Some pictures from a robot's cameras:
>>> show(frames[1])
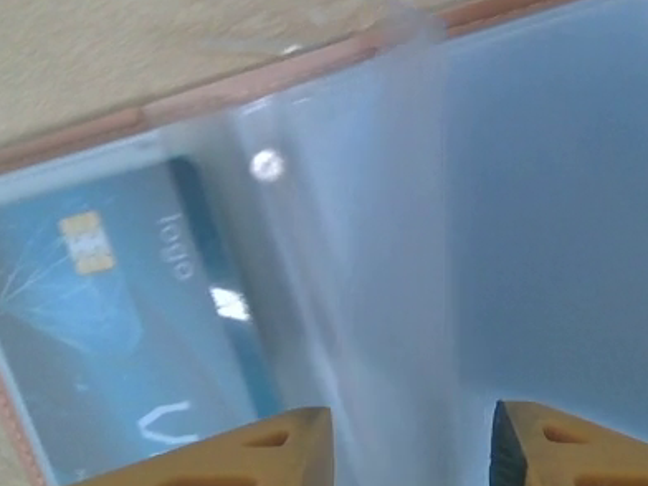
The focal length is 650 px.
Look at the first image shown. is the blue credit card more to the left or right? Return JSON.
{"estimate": "left"}

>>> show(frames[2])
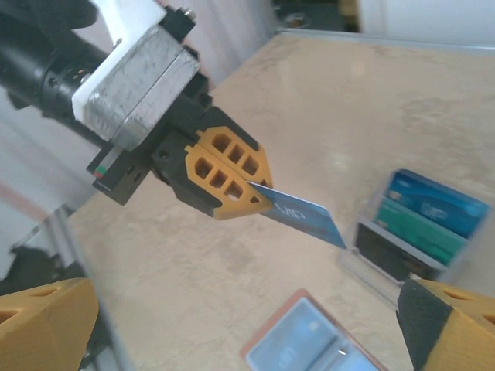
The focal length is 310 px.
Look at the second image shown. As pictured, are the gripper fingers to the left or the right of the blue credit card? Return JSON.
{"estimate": "left"}

